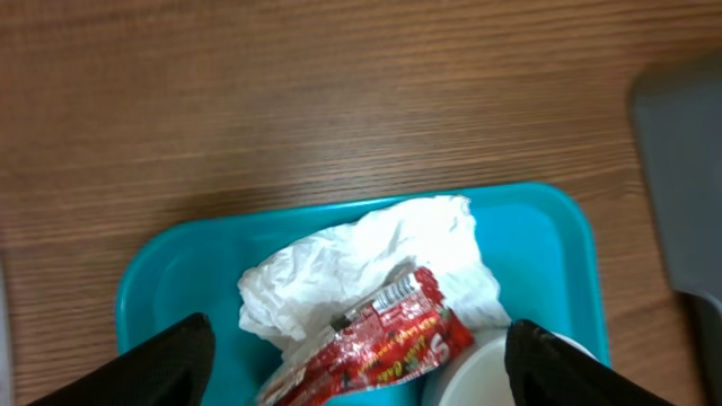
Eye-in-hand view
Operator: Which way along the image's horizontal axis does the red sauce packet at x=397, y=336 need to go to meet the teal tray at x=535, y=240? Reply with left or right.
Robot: right
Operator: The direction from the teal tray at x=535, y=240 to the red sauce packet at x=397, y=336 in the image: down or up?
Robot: down
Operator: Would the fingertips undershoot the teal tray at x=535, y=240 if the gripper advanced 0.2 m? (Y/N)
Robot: N
